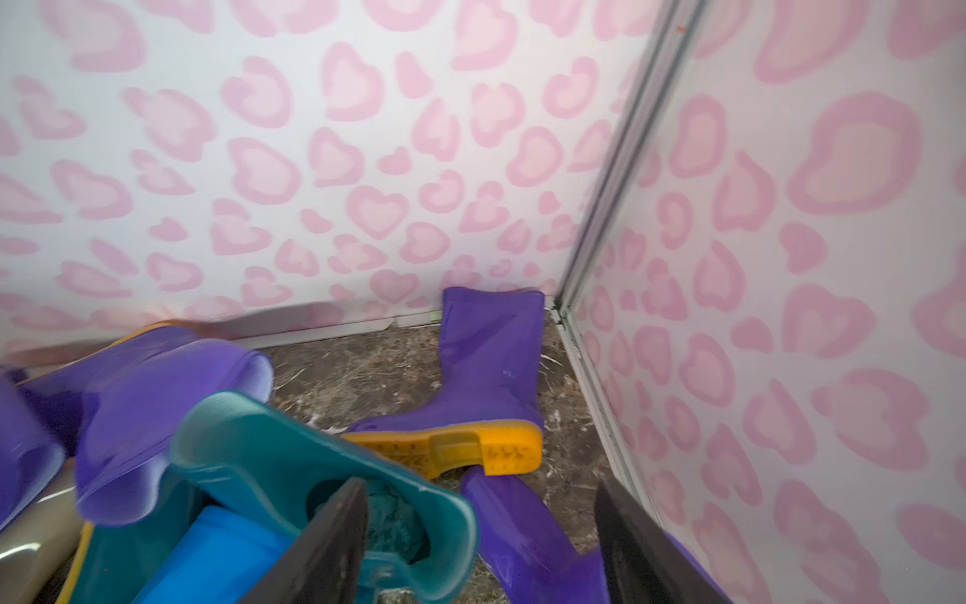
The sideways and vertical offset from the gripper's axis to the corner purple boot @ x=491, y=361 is 0.014 metres to the right and 0.180 metres down.
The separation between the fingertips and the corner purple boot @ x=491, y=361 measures 0.362 metres.
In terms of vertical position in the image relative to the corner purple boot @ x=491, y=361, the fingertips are further down.
